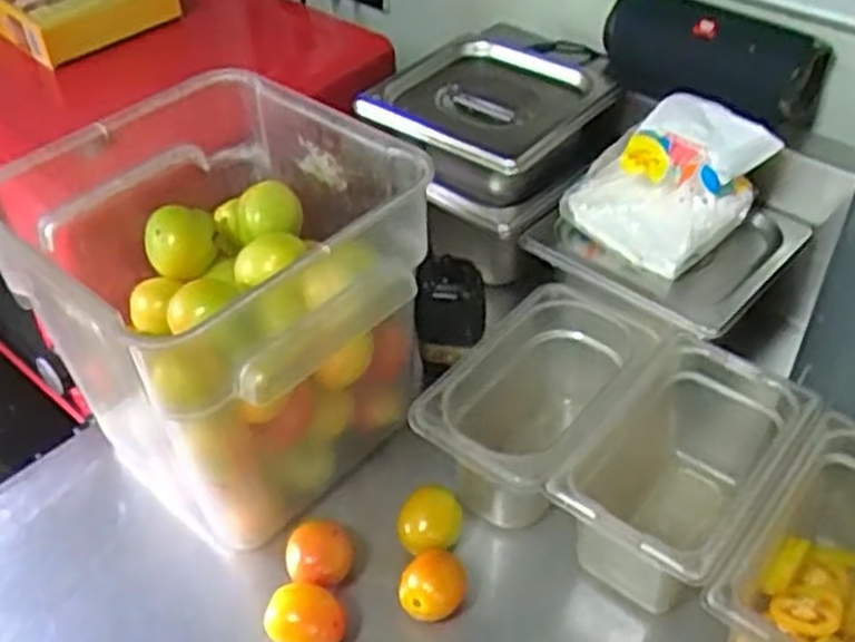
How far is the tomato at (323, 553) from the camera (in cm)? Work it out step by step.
Edges: (284, 553), (354, 553)
Real size ≈ 4.6 cm
Size in pixels = 354 - 284 = 70 px
Focal length ≈ 870 px
Depth = focal length * real size / size in pixels = 870 * 4.6 / 70 = 57.2 cm
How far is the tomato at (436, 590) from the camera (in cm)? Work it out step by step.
Edges: (432, 549), (432, 623)
Real size ≈ 4.7 cm
Size in pixels = 623 - 549 = 74 px
Depth = focal length * real size / size in pixels = 870 * 4.7 / 74 = 55.3 cm
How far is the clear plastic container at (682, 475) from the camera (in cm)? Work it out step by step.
Edges: (748, 363), (595, 578)
Real size ≈ 17.3 cm
Size in pixels = sqrt((748 - 595)^2 + (578 - 363)^2) = 264 px
Depth = focal length * real size / size in pixels = 870 * 17.3 / 264 = 57.0 cm
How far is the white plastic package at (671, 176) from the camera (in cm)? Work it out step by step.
Edges: (738, 114), (613, 251)
Real size ≈ 13.9 cm
Size in pixels = sqrt((738 - 613)^2 + (251 - 114)^2) = 185 px
Depth = focal length * real size / size in pixels = 870 * 13.9 / 185 = 65.4 cm
